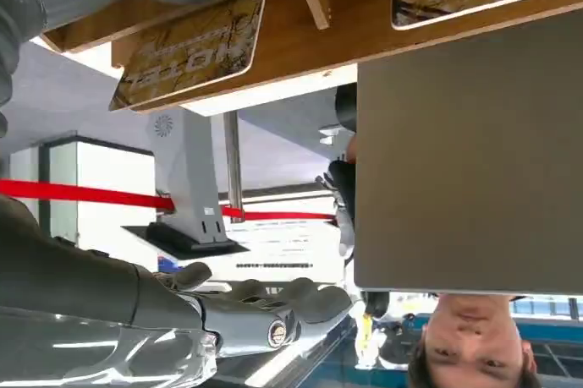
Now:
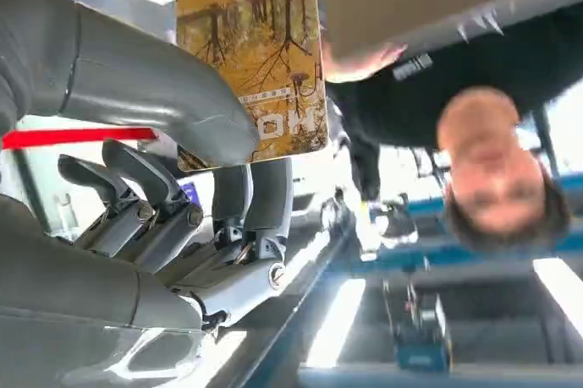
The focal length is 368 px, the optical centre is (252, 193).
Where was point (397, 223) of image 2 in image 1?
[398, 345]
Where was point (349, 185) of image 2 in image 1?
[357, 295]
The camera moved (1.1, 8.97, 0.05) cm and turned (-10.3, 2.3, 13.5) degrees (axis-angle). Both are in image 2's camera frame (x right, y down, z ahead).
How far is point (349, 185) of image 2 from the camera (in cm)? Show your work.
Same point in image 1: (357, 295)
Lens distortion: small
Without the rotation = (357, 295) rotated by (10.3, -2.3, -13.5) degrees = (351, 202)
Shift in y = 202 - 185 = 17 px
Pixels from centre = 202 - 193 = 9 px
Depth = (focal length * move down - pixels from centre * move ahead) / shift = (368 * 8.97 - 9 * 0.05) / 17 = (3300.96 - 0.45) / 17 = 3300.51 / 17 = 194.1 cm
